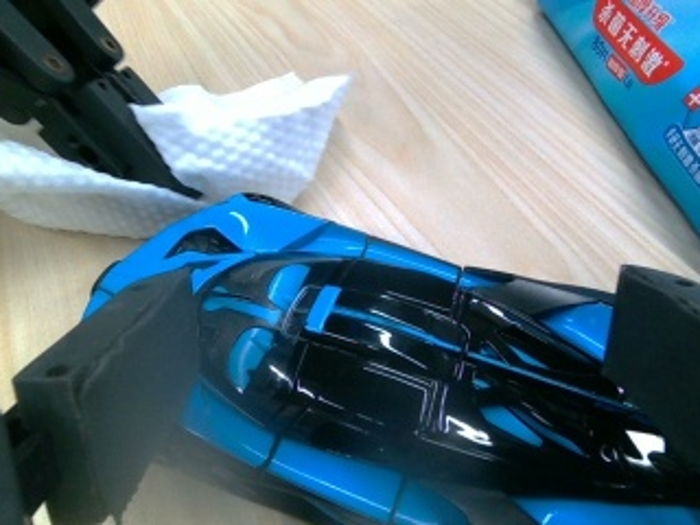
- Which is nearer in depth, the glossy blue-and-black toy car near [379, 362] or the surface at [679, 90]?
= glossy blue-and-black toy car near [379, 362]
- What's the distance from my viewpoint to the surface at [386, 191] in centimetres?
= 16.8
- Ranking the surface at [40, 243] and the surface at [414, 445] by distance from the camera, which comes out farther?
= surface at [40, 243]
- What's the depth to the surface at [307, 471] in centimetres?
= 8.7
- The surface at [38, 324] and the surface at [333, 132]: which one is nearer to the camera?
= surface at [38, 324]
